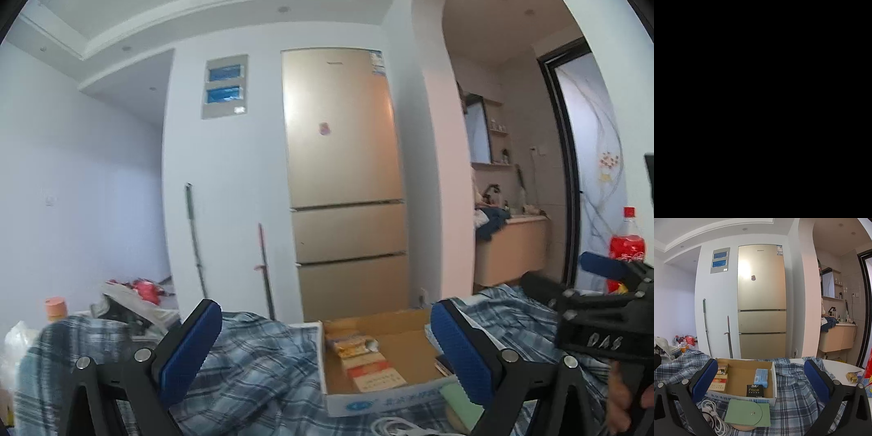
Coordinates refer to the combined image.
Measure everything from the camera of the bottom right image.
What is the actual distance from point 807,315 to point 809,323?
0.10m

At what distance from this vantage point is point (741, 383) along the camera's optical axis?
299mm

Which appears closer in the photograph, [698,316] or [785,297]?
[785,297]

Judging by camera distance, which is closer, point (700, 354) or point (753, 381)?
point (753, 381)

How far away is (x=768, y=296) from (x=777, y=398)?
3.182 feet

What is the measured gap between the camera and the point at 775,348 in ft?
3.75

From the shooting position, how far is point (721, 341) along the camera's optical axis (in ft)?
5.41

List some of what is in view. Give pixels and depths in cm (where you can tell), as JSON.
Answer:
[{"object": "shallow cardboard box", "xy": [742, 375], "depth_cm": 34.1}, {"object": "green pouch", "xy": [748, 413], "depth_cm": 16.3}, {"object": "white table", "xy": [837, 369], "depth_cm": 34.1}, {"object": "gold fridge", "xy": [762, 302], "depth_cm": 106.0}, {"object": "small gold packet", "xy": [853, 375]}, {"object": "blue plaid shirt", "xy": [795, 387], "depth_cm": 26.9}]

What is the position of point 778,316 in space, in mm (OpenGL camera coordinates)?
(169, 110, -1089)

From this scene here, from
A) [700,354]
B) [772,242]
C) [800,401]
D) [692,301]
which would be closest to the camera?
[800,401]

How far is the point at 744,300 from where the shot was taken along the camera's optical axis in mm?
1054

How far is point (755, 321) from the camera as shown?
1.09 meters

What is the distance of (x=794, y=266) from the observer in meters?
1.35

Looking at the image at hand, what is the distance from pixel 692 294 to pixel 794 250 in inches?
130.58

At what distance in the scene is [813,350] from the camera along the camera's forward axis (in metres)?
1.25

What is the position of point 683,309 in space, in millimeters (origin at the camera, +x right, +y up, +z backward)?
(-2463, 564, -2481)

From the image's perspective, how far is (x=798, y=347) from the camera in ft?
4.53

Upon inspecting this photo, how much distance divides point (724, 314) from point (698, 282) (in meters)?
0.82
